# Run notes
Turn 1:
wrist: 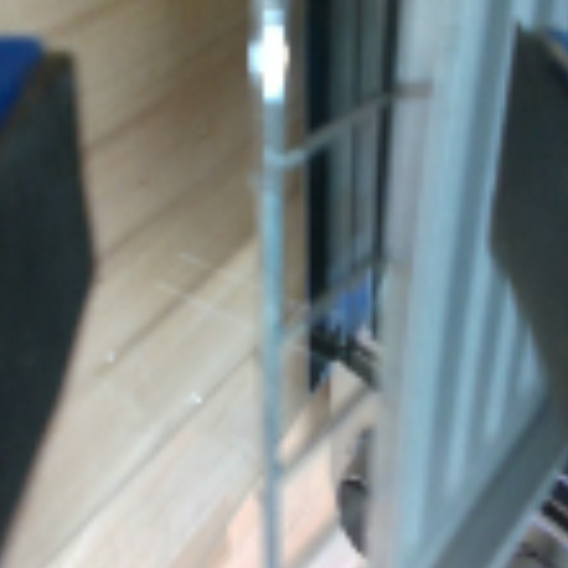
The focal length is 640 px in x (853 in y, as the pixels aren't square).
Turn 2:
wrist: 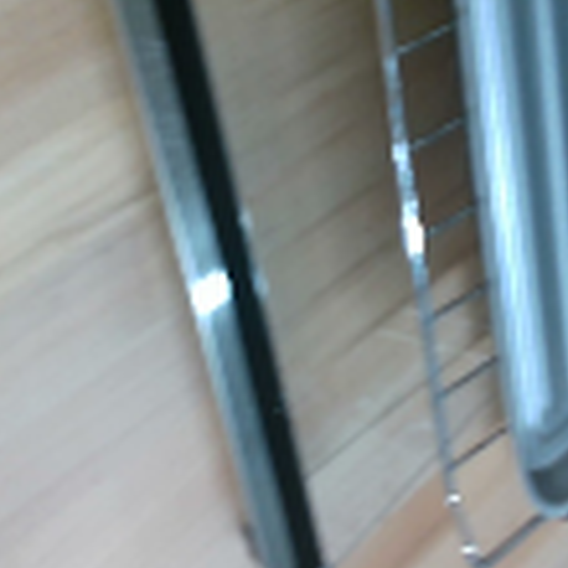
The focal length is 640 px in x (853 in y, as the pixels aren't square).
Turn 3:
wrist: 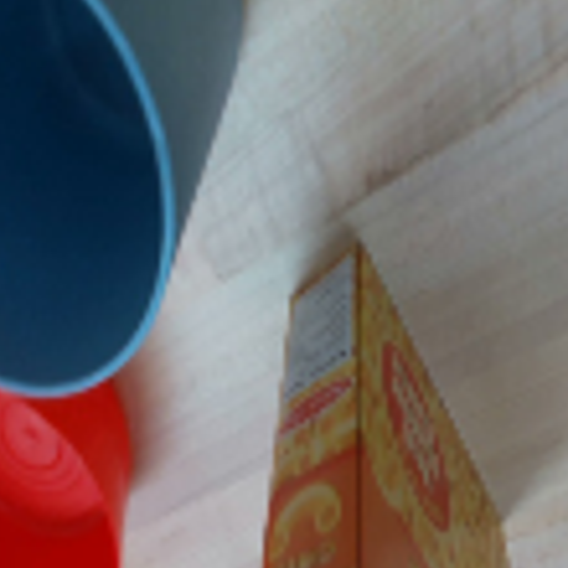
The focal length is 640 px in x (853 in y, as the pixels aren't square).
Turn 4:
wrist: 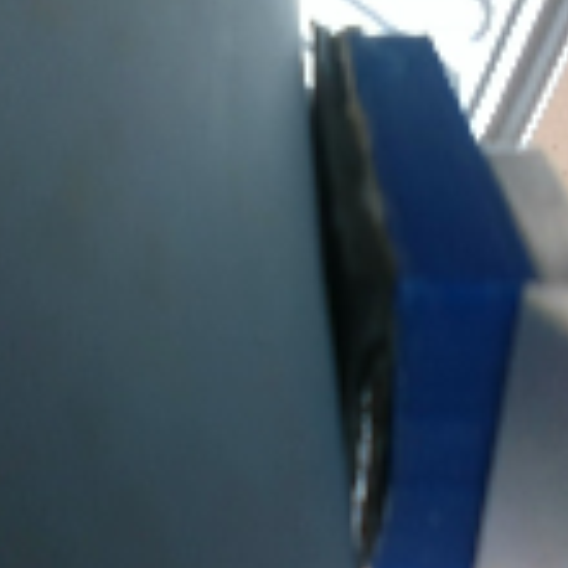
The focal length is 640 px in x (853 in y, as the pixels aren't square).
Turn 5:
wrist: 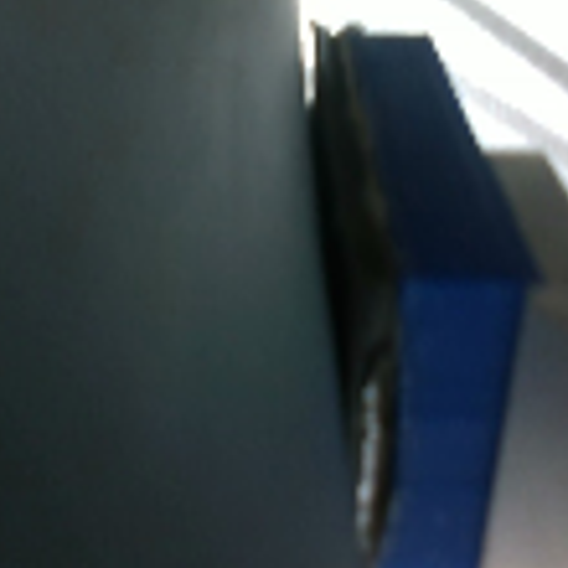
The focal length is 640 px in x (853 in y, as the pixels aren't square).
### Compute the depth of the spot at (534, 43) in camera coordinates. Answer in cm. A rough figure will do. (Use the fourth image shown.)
That's 34 cm.

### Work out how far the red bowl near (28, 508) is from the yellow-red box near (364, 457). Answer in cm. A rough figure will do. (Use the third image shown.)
21 cm

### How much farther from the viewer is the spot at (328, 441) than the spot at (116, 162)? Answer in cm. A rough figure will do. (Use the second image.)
I'd say 6 cm.

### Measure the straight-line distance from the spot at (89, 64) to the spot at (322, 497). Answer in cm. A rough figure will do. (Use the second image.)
Looks like 20 cm.

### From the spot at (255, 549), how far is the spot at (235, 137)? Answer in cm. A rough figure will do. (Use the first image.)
The distance is about 16 cm.

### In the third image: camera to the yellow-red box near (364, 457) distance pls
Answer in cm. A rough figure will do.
It's roughly 18 cm from the lens.

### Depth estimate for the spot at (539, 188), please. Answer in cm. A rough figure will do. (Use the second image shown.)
It's roughly 33 cm from the lens.

